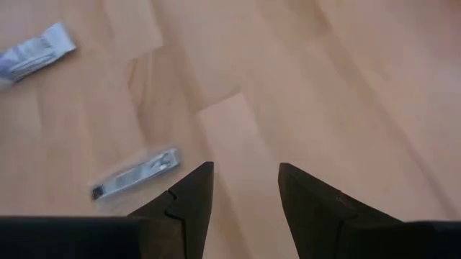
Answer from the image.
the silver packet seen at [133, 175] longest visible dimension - 8 centimetres
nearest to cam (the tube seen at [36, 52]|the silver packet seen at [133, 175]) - the silver packet
